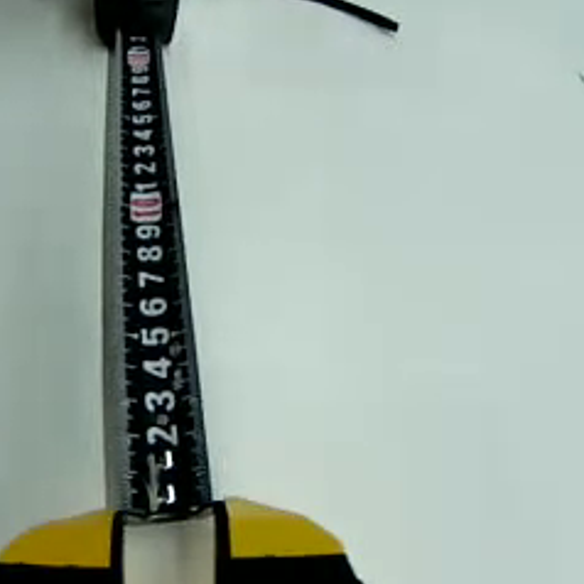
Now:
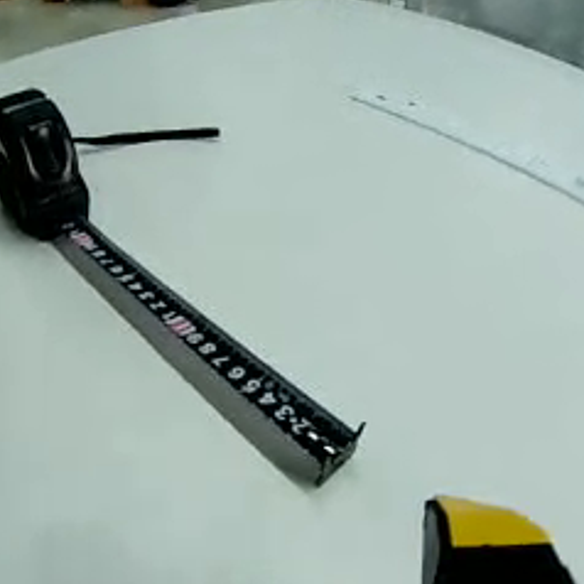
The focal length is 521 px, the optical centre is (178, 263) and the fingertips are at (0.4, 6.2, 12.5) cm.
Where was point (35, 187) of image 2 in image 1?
out of view
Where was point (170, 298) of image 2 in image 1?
[166, 163]
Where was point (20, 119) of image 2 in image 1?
out of view
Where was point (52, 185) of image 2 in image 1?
out of view
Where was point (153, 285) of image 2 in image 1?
[161, 140]
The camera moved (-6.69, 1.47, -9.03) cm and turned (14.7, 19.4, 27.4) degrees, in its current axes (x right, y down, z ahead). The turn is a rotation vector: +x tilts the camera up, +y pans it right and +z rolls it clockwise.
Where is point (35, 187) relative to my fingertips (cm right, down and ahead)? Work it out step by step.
Same point in image 1: out of view, so can't triangulate
Depth by eye ≈ 31.5 cm
Right of the camera ≈ -8.9 cm
Down from the camera ≈ -4.8 cm
Offset = (right, down, depth) − fingertips = (-8.9, -4.8, 31.5) − (0.4, 6.2, 12.5) = (-9.3, -11.0, 19.0) cm
Between the fingers? no
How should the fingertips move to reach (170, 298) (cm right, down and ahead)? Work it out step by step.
Same point in image 1: (166, 163)
Lens distortion: small
Corrected for the turn = (166, 163) rotated by (-14.7, -19.4, -27.4) degrees = (-28, 353)
Parallax in x = -28 − 170 = -198 px
Pixels from centre = -28 − 178 = -206 px
Depth = (focal length × move right − pixels from centre × move ahead) / parallax = (521 × (-6.69) − (-206) × (-9.03)) / (-198) = (-3485.49 − 1860.18) / (-198) = -5345.67 / (-198) = 27.0 cm
Right of the camera = (x − centre x) × depth / focal length = (170 − 178) × 27.0 / 521 = -0.4 cm
Down from the camera = (y − centre y) × depth / focal length = (298 − 263) × 27.0 / 521 = 1.8 cm
Offset = (right, down, depth) − fingertips = (-0.4, 1.8, 27.0) − (0.4, 6.2, 12.5) = (-0.8, -4.4, 14.5) cm
Between the fingers? no
